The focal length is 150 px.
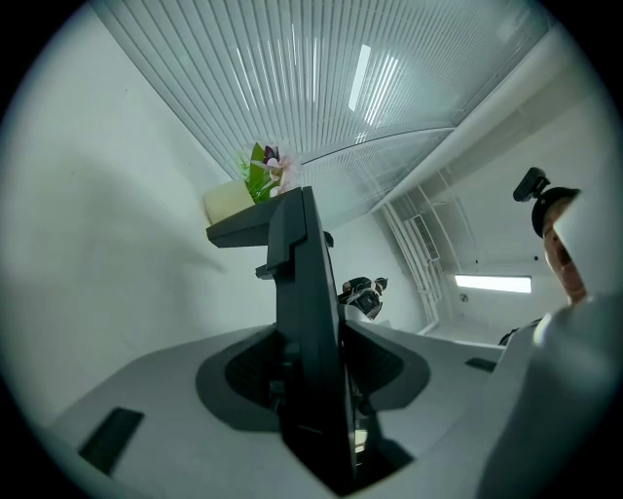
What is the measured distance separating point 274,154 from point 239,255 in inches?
7.33

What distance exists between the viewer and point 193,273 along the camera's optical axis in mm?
125

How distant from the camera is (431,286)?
93.92 inches

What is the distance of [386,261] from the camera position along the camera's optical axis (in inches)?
110.32

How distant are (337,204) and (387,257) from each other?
203.3 centimetres

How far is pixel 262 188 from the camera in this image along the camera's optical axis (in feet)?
0.714

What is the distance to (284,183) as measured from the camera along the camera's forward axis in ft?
0.737

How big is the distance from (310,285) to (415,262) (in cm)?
312.4

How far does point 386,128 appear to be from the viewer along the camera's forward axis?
54.0 cm

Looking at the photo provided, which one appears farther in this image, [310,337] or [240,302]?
[240,302]

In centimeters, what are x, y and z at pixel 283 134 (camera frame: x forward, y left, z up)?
(40.7, 9.2, 38.1)

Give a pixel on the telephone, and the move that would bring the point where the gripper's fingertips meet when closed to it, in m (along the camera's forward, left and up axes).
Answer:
[307,322], offset (-0.026, 0.011, 0.010)

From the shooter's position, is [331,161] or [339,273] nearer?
[331,161]

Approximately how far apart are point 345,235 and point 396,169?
66.64 inches

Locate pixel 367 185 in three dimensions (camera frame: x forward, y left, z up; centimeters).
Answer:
(124.5, -51.6, 59.9)

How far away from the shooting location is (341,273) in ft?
8.835

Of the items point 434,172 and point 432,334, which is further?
point 432,334

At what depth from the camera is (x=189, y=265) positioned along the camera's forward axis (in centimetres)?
12.4
